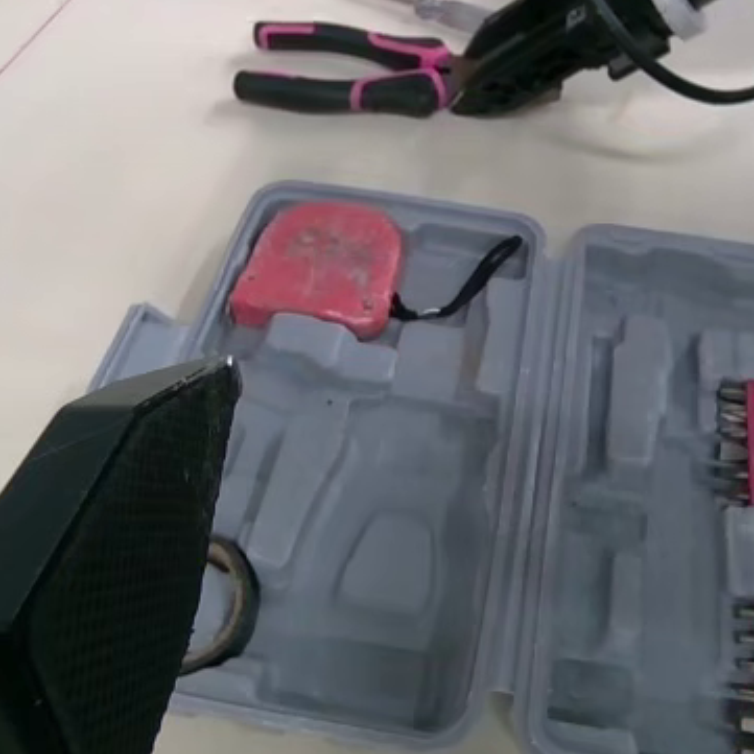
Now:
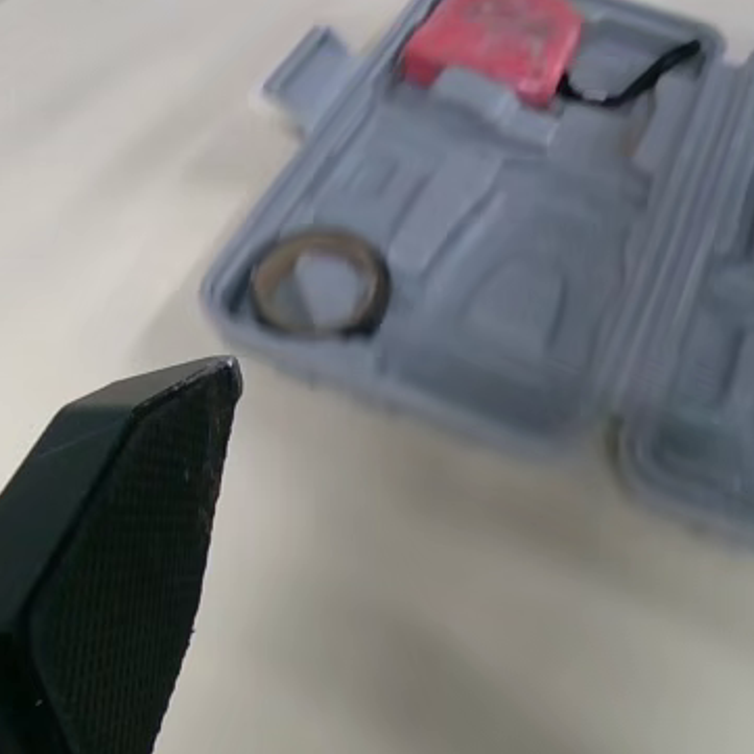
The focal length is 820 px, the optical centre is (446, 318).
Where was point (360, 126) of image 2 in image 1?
hidden
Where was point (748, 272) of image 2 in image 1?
[606, 482]
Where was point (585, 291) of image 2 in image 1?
[453, 539]
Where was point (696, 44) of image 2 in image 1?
[517, 239]
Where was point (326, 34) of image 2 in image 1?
[146, 313]
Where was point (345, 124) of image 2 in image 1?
hidden
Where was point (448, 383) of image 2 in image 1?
[333, 682]
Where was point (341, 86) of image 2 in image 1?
[171, 360]
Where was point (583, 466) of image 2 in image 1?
[483, 741]
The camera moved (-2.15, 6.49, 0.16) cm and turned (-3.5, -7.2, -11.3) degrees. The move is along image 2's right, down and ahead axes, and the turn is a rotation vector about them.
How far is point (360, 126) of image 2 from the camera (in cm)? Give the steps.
Same point in image 1: hidden, so can't triangulate
Depth by eye ≈ 29.5 cm
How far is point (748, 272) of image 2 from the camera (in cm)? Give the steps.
Same point in image 1: (606, 482)
Lens distortion: small
With the camera's turn undone = (606, 482) rotated by (3.5, 7.2, 11.3) degrees = (682, 474)
Parallax in y = 474 − 272 = 202 px
Pixels from centre = 474 − 318 = 156 px
Depth = (focal length × move down − pixels from centre × move ahead) ÷ parallax = (820 × 6.49 − 156 × 0.16) ÷ 202 = (5321.8 − 24.96) ÷ 202 = 5296.84 ÷ 202 = 26.2 cm
